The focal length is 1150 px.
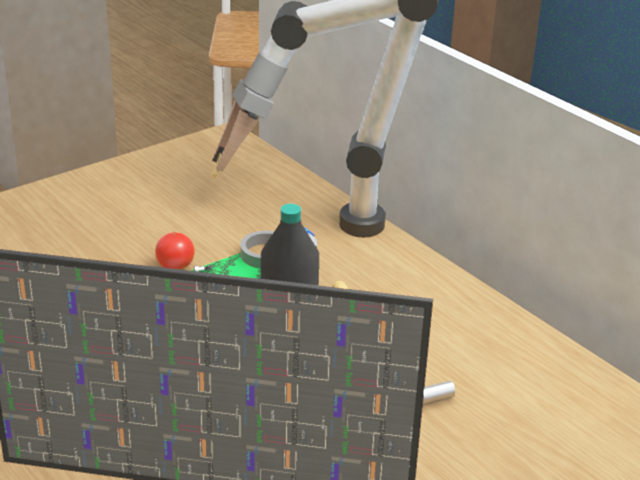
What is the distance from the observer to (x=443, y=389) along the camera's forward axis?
5.828 ft

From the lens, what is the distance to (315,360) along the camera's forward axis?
1.314 meters

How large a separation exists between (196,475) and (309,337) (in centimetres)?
27.5

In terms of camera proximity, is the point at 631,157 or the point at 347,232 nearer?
the point at 631,157

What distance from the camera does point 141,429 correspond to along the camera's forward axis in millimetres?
1415

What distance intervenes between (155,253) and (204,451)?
69.5 centimetres

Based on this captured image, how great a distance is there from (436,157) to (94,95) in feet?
5.887

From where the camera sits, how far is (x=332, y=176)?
2495mm

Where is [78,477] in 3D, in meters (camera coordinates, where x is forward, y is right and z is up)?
(1.626, -0.343, -0.337)

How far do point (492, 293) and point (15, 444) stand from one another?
922 mm

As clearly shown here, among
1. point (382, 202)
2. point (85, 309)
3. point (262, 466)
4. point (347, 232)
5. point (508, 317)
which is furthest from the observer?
point (382, 202)

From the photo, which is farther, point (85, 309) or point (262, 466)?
point (262, 466)

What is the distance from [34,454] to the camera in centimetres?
146.8

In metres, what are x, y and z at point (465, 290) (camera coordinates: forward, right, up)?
(2.050, 0.260, -0.090)

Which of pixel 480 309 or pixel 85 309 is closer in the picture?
pixel 85 309

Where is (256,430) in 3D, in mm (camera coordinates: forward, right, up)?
(1385, -77, -230)

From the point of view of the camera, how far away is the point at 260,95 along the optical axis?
2.128 meters

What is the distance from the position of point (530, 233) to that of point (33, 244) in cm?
91.6

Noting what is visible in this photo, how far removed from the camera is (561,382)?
6.028ft

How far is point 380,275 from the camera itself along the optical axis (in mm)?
2083

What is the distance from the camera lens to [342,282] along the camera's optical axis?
6.619ft

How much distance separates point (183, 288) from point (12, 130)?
7.986 ft

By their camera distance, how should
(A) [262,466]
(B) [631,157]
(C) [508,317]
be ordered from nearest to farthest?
(A) [262,466] → (B) [631,157] → (C) [508,317]
